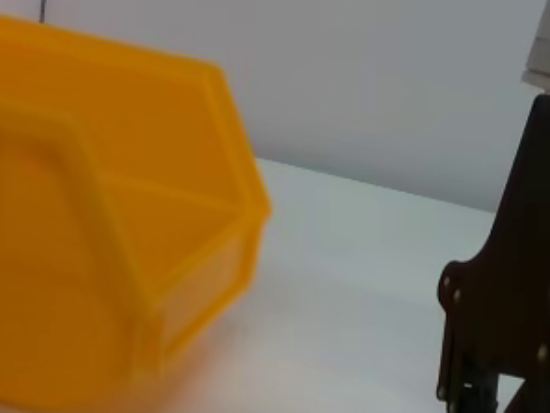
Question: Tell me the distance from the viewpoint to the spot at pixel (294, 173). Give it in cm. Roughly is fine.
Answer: ~80 cm

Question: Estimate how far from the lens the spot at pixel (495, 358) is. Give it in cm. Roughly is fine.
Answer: ~37 cm

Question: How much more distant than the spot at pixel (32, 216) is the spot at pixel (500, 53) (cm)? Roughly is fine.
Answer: ~39 cm

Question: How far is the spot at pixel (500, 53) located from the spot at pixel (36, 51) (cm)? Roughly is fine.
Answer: ~38 cm

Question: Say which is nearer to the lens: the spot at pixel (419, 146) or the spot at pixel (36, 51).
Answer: The spot at pixel (36, 51)

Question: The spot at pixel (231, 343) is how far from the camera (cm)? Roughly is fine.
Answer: ~52 cm

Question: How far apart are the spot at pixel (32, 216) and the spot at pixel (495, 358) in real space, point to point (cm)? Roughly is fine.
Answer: ~17 cm

